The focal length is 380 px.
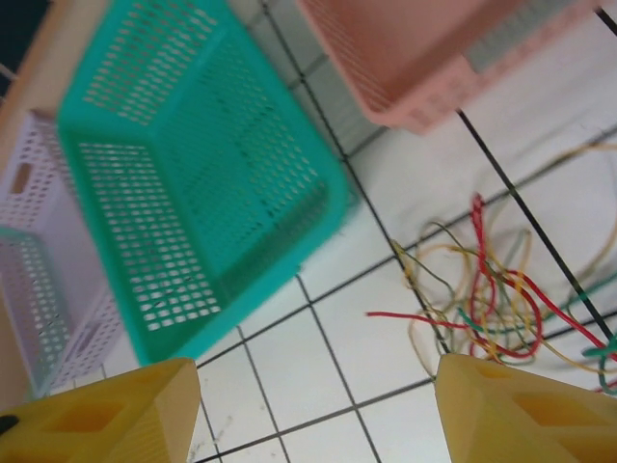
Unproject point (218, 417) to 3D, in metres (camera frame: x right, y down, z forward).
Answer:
(-0.103, 0.208, 0.435)

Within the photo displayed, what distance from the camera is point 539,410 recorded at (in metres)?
0.07

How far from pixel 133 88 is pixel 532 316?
47.5cm

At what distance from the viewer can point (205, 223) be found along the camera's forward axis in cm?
44.7

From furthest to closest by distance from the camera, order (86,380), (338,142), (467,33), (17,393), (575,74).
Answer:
(17,393), (86,380), (338,142), (467,33), (575,74)

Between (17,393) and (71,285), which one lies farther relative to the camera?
(17,393)

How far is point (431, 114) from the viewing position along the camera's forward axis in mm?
260

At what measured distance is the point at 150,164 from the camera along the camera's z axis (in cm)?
48.6

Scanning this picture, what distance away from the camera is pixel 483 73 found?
0.790 ft

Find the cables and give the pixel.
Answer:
[482, 289]

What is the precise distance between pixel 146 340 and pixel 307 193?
8.00 inches

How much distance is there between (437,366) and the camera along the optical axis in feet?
0.98

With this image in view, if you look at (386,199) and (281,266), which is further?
(386,199)

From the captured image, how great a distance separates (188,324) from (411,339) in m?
0.22

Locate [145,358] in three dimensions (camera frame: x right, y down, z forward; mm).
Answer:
(-147, 110, 341)

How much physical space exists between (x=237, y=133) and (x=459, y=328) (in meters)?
0.30

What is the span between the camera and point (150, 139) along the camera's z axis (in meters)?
0.50

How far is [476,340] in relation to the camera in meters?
0.28
